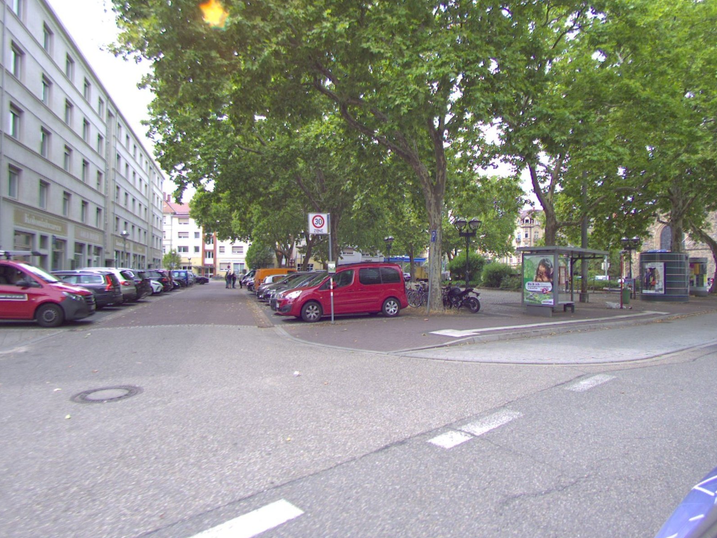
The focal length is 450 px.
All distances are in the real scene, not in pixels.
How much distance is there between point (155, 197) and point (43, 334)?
200 feet

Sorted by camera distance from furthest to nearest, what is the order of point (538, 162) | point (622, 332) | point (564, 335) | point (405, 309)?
point (538, 162) → point (405, 309) → point (622, 332) → point (564, 335)

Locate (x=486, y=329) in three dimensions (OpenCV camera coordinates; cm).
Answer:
(316, 144, 1115)

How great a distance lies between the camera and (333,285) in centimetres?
1322

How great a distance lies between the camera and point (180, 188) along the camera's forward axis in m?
30.1

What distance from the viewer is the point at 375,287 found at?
14.8 meters

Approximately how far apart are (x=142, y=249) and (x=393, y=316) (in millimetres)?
51023

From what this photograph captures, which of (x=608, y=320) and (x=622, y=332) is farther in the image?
(x=608, y=320)

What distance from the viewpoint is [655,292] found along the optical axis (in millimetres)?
25393

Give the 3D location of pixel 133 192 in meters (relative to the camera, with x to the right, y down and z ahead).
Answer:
(-25.89, -8.48, 51.10)

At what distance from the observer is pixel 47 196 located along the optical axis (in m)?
27.0

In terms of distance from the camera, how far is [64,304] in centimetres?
1252

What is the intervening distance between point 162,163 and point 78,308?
17991 millimetres

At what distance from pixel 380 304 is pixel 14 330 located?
1012 centimetres

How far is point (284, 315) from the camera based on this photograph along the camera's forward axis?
15897 mm

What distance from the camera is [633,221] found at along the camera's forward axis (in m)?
35.7

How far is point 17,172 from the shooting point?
76.1 ft

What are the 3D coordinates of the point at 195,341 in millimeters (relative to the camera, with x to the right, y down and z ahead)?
(-3417, 1451, 9349)

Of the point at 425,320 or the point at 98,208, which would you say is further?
the point at 98,208

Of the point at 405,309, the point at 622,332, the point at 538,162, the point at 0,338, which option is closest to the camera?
the point at 0,338

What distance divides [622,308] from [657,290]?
7.09 m

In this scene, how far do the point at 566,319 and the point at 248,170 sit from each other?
25358mm

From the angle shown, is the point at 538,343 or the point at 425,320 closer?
the point at 538,343
